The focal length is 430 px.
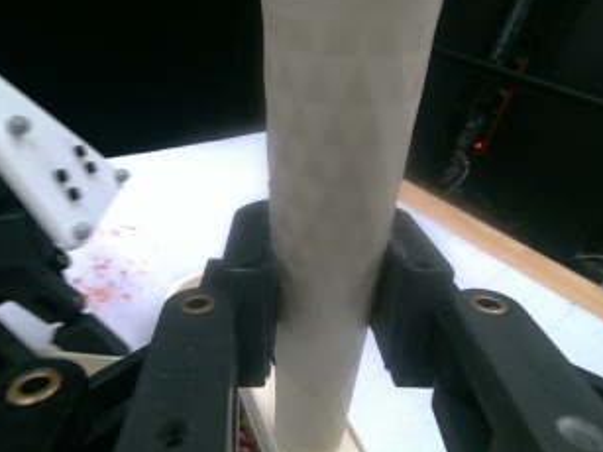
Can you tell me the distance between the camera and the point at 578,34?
1571 millimetres

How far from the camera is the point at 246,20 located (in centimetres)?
129.3

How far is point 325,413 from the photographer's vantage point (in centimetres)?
10.8

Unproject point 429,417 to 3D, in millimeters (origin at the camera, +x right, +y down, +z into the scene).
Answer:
(74, 112, 253)

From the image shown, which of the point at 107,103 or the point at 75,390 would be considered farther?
the point at 107,103

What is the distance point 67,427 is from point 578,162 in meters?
1.824

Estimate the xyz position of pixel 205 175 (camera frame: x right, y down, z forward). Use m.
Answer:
(-0.101, -0.052, 0.442)

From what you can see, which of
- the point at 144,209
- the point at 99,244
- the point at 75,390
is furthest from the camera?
the point at 144,209

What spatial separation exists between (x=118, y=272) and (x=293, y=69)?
27.5 centimetres

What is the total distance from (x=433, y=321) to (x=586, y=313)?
372mm

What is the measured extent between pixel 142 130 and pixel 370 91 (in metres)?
1.247

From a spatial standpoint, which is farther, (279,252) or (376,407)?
(376,407)

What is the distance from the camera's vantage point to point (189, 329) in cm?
6.5

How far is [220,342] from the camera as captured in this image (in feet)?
0.204

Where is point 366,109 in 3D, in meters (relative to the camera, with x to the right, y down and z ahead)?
(0.009, -0.017, 0.063)

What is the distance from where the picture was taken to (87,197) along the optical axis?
14.6 cm

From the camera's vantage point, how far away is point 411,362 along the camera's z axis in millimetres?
82

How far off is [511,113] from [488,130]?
12.1cm

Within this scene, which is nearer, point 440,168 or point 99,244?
point 99,244

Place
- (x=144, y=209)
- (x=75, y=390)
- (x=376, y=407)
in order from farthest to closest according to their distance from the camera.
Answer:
(x=144, y=209)
(x=376, y=407)
(x=75, y=390)

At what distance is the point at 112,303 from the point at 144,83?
3.288ft

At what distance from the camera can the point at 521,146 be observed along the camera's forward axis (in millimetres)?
1743

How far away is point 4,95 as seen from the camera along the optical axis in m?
0.118
